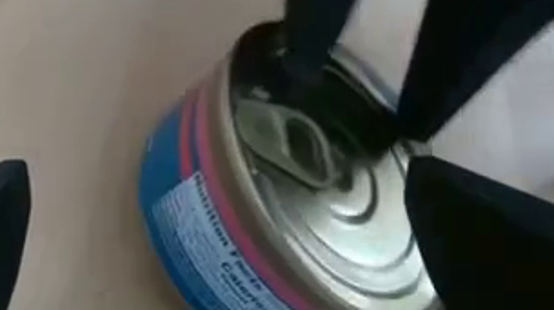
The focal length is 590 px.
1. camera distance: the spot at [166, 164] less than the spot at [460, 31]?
Yes.
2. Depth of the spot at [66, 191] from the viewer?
16.1 cm.
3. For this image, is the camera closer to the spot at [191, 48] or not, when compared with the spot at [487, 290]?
No.
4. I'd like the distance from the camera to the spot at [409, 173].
11.4 cm.
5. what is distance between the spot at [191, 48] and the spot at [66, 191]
7.5 cm.
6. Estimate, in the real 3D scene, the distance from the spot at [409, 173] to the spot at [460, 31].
9.9 cm.
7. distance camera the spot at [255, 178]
14.2 cm.
